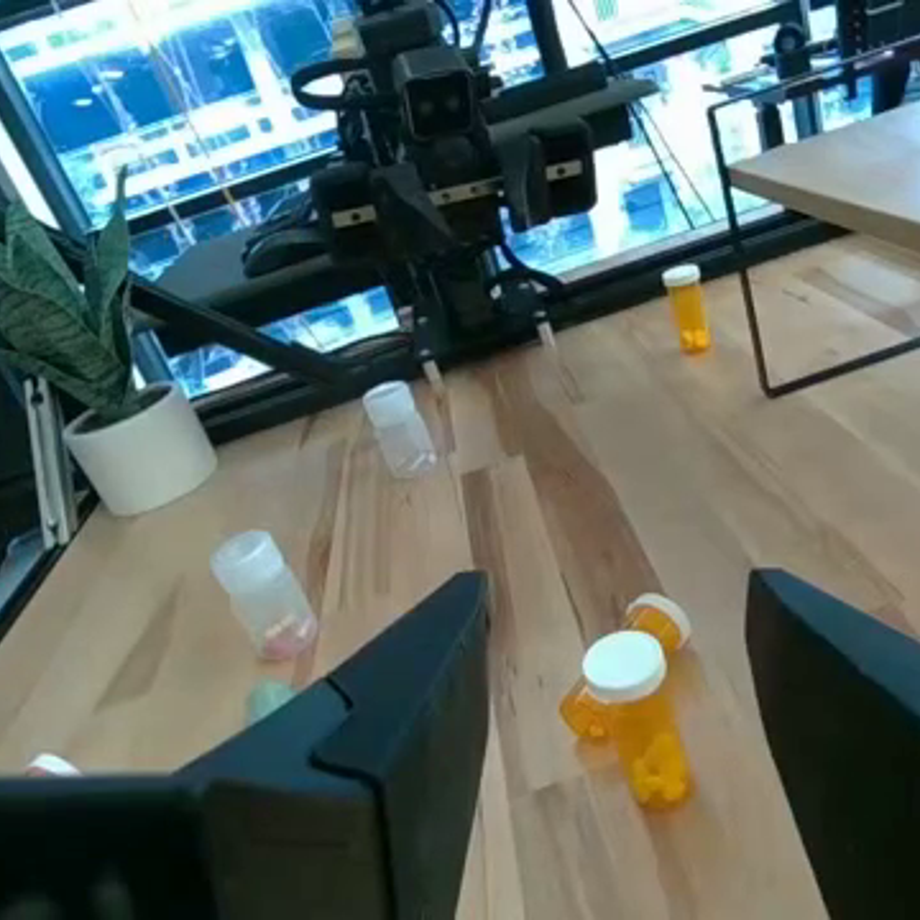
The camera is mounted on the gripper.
Does the orange bottle seen at (624,663) fit in 10 mm of space side to side?

no

